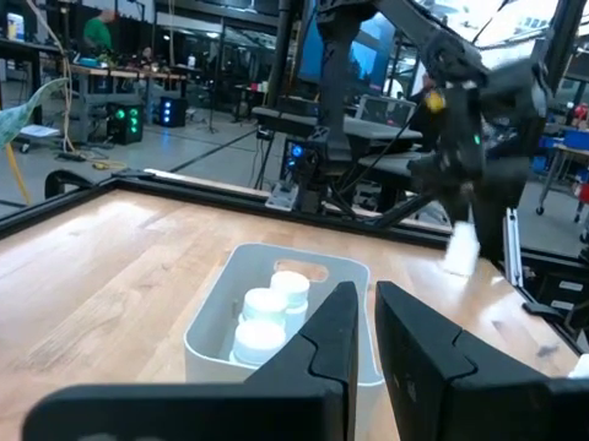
How much distance separates the camera from point (76, 376) in inches? Roughly is fine. -> 13 inches
Depth of point (222, 49) from the viewer in inches? Roughly is fine. -> 165 inches
Give me the depth of point (96, 109). (Unit: inches) Roughly is fine. -> 149 inches
Tell me the distance from the viewpoint to point (134, 314). (Unit: inches) Roughly is fine. -> 16 inches
Depth estimate for point (255, 56), please. (Unit: inches) Roughly is fine. -> 164 inches
Report the point-to-point distance between point (392, 255) and point (579, 276). (Unit: inches) Roughly is fine. -> 16 inches
